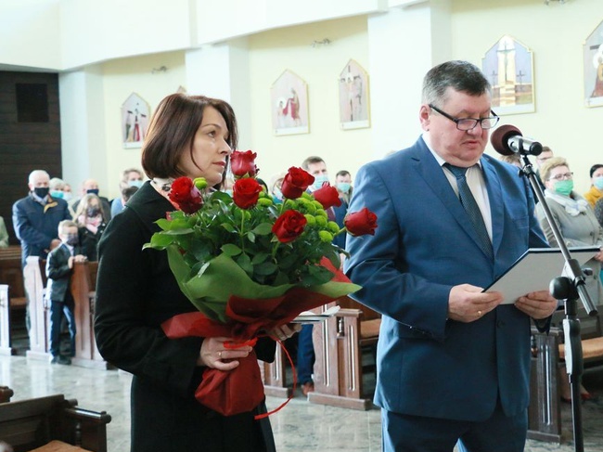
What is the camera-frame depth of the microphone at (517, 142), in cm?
260.4
